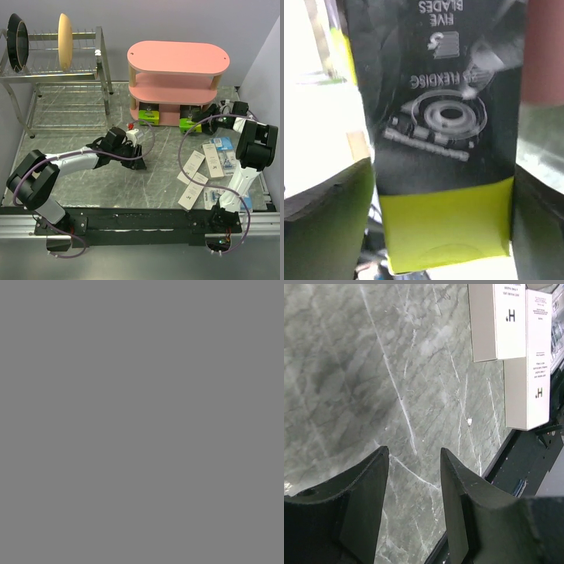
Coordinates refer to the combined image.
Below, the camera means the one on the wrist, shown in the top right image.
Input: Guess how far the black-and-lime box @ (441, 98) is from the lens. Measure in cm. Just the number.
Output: 9.9
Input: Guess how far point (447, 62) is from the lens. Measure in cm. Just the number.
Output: 9.4
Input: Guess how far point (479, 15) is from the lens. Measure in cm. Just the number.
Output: 8.8
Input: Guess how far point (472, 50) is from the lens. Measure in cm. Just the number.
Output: 9.3
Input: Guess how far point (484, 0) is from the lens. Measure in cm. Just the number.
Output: 8.7
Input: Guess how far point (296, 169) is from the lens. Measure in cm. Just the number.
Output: 95.7
